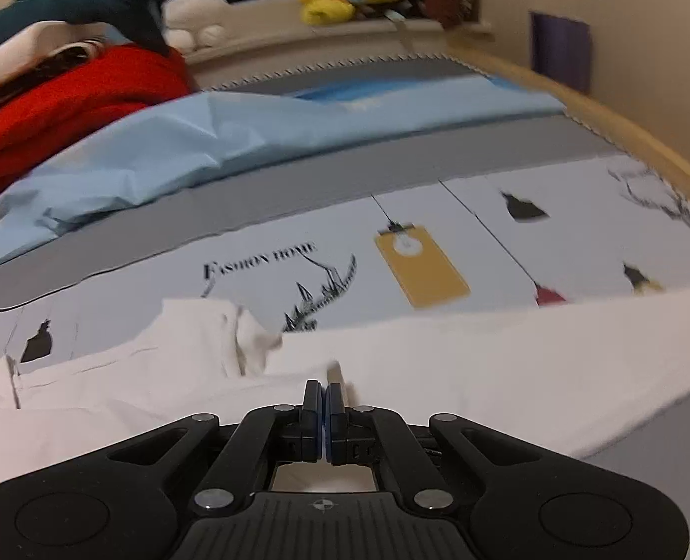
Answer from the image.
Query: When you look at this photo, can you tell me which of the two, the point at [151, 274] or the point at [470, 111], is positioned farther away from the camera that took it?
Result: the point at [470, 111]
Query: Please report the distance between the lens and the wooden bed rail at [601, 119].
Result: around 23.1 in
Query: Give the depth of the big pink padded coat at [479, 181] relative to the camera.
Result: no big pink padded coat visible
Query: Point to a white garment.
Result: [477, 368]
